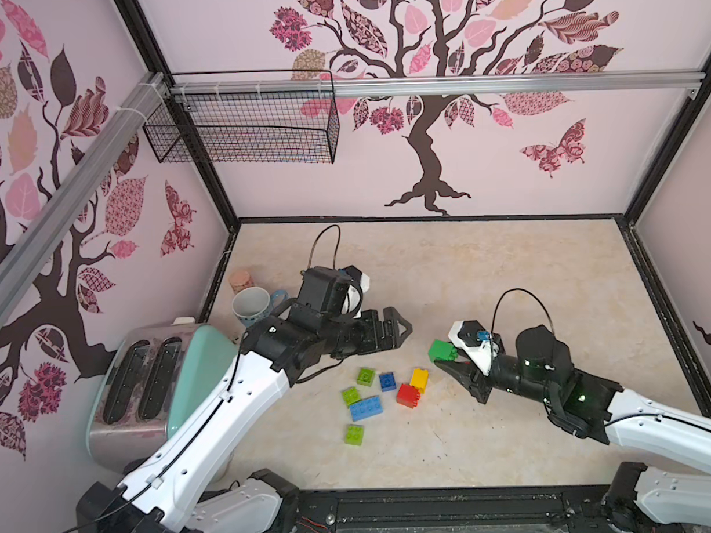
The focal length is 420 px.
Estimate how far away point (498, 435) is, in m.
0.86
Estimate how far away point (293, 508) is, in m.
0.67
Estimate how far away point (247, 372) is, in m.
0.49
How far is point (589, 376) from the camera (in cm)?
62.0
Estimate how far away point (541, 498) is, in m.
0.79
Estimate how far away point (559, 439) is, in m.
0.84
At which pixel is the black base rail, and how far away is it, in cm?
(329, 517), 74.8 cm
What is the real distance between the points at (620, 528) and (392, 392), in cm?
47.2
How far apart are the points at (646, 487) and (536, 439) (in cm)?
23.8
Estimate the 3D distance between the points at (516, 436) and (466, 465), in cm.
11.7
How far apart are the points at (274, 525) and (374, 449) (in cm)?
24.2
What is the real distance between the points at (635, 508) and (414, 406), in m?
0.42
